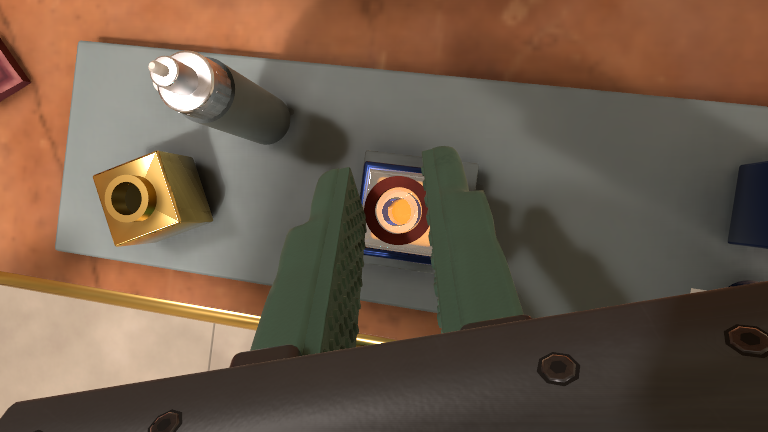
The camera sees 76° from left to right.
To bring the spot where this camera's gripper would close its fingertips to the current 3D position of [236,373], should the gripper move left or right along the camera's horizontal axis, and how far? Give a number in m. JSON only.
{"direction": "left", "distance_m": 0.023}

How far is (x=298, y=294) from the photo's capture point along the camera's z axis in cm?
10.1

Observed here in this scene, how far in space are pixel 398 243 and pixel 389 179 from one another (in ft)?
0.07

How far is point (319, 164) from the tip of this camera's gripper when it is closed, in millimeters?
90

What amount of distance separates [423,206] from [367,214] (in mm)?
18

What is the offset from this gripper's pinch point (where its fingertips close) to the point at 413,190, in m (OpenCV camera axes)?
(0.006, 0.001, 0.001)

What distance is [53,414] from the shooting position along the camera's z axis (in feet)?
0.23

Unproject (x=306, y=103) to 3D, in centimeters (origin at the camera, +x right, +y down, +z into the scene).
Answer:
(-3.7, -5.4, 23.5)

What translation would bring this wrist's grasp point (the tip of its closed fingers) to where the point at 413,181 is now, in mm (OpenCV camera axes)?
(6, -1, 0)

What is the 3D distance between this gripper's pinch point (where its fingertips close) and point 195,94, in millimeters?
74

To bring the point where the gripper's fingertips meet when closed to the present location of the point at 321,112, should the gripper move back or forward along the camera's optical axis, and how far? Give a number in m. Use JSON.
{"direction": "forward", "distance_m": 0.082}

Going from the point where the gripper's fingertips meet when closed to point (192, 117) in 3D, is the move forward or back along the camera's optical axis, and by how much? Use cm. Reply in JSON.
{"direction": "forward", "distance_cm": 2.7}

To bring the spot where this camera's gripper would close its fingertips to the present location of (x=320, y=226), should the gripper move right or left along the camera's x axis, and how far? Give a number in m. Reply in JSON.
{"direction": "left", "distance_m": 0.018}

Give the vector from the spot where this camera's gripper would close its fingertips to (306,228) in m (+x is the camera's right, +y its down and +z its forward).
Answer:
(-0.022, 0.012, -0.030)

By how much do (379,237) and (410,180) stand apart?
0.02 m

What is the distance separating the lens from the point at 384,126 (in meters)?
0.23

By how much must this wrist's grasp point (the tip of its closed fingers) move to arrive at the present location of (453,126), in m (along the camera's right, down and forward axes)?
(0.029, -0.032, 0.073)

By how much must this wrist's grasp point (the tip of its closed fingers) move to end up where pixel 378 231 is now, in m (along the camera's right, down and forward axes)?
(-0.004, 0.014, 0.002)

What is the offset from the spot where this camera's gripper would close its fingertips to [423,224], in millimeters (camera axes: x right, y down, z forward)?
(10, 12, 1)

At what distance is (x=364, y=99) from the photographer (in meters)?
0.23
